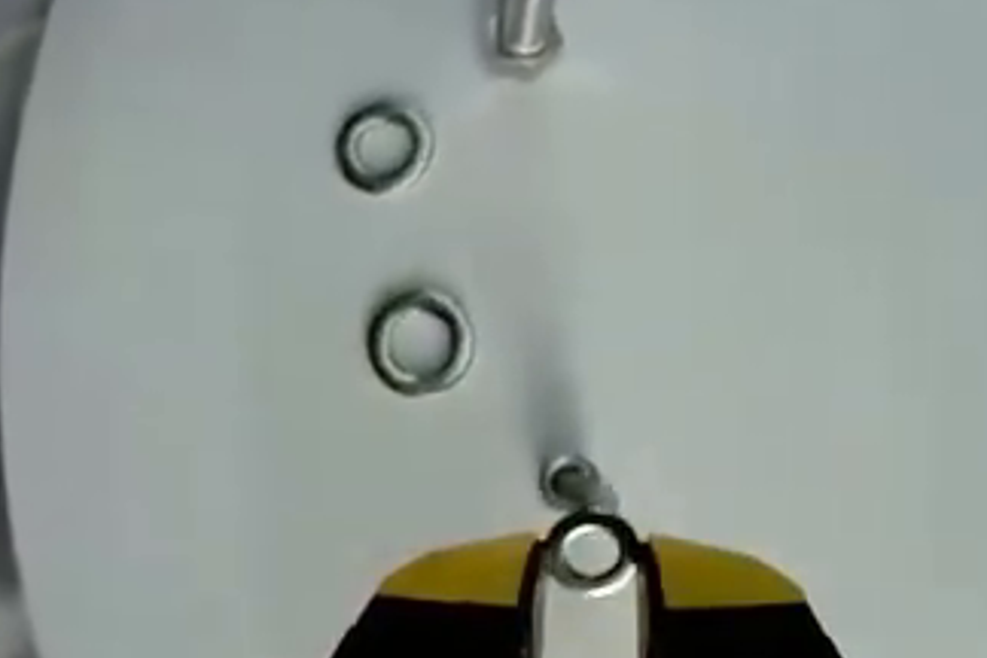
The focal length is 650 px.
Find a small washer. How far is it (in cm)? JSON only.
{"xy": [412, 309], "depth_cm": 21.1}
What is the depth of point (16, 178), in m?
0.199
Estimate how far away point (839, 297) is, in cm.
23.7
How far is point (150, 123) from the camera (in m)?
0.214
